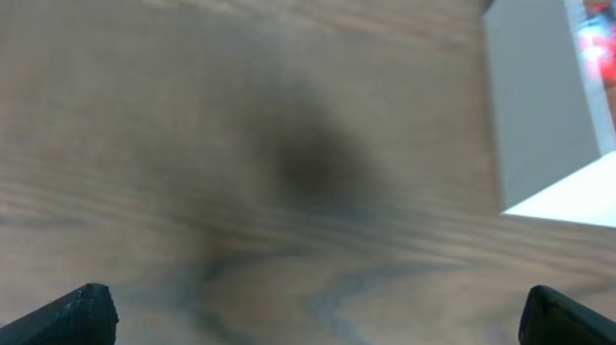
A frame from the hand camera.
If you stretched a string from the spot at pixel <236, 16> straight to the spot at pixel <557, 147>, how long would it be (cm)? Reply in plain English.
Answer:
About 25.1cm apart.
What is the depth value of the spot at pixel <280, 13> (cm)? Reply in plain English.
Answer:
35.0cm, roughly.
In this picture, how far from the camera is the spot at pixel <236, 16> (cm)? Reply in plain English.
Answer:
It's about 34.3cm away.
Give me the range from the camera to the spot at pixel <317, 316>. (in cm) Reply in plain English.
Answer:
About 26.5cm from the camera.
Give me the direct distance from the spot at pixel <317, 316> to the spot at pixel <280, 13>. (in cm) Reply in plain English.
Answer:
Straight line: 23.6cm.
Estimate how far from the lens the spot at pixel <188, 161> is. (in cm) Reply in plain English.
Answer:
Maybe 29.2cm.
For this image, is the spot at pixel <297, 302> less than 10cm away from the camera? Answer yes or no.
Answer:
no
